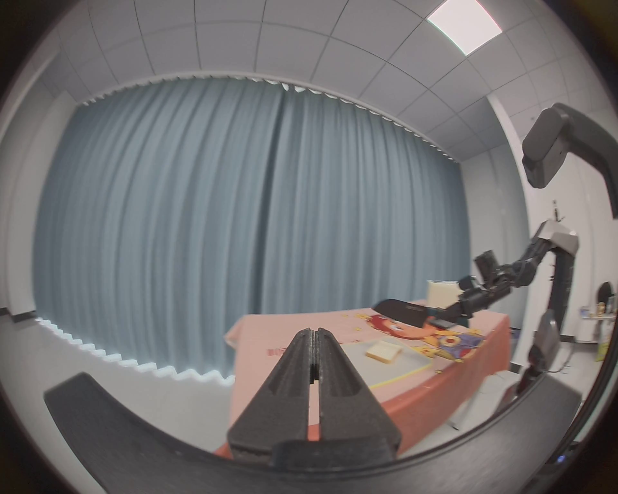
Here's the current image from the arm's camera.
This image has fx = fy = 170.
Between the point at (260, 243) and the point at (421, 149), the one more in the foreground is the point at (260, 243).
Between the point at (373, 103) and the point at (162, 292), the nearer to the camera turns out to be the point at (162, 292).
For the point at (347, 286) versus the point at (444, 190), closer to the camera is the point at (347, 286).
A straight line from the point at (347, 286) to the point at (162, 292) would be 5 ft long.
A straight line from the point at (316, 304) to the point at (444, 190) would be 8 ft long.
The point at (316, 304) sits 4 ft from the camera.
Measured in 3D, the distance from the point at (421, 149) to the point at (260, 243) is 8 ft.
